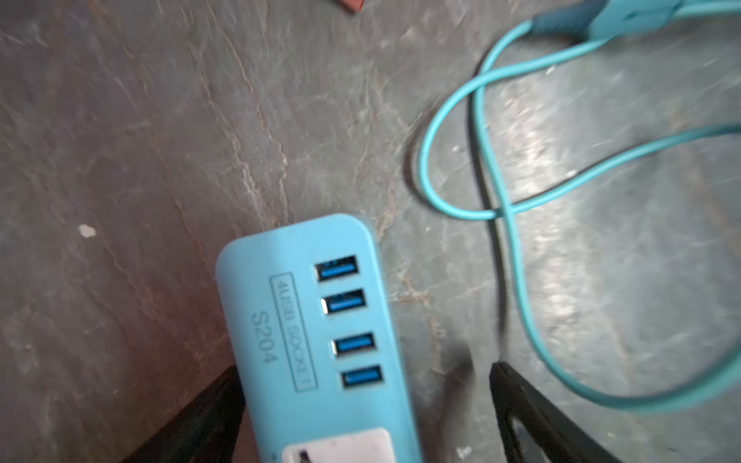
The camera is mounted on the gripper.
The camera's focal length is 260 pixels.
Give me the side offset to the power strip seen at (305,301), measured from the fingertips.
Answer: Estimate: 19 mm to the left.
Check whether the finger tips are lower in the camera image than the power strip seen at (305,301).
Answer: Yes.
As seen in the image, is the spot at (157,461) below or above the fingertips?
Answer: The spot at (157,461) appears below the fingertips in the image.
